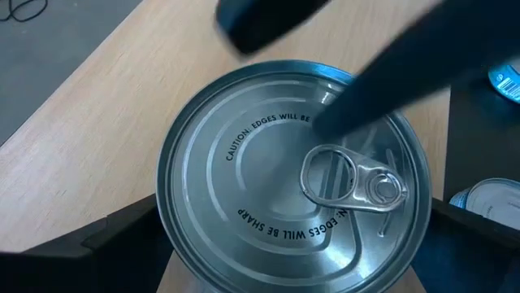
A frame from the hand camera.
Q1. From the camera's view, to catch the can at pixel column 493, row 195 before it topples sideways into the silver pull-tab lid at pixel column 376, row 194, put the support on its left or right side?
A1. left

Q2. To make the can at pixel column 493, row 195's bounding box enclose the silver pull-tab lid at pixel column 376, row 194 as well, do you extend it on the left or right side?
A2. left

